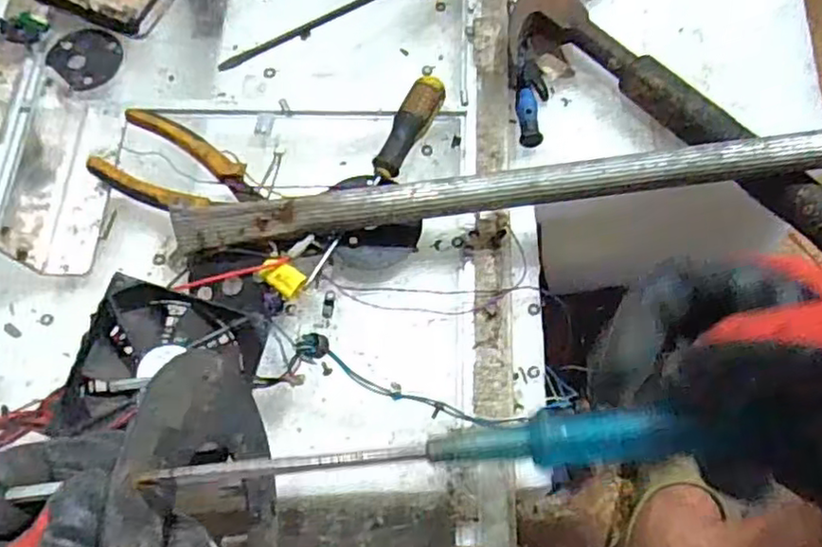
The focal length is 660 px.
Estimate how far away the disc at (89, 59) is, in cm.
50.9
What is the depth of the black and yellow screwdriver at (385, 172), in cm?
46.3
